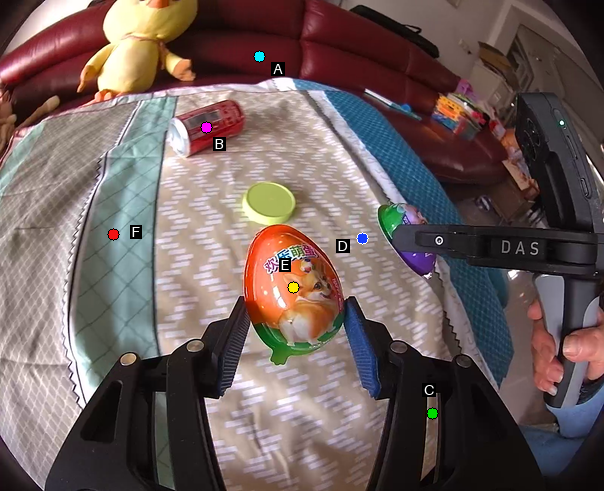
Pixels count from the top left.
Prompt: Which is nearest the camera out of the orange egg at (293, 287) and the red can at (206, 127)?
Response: the orange egg

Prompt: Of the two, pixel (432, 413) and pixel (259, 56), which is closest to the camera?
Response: pixel (432, 413)

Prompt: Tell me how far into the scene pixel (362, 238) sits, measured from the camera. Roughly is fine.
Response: approximately 262 millimeters

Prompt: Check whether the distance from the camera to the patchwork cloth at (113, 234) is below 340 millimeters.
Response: yes

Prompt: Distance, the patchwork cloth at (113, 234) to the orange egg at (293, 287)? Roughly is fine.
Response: approximately 197 millimeters

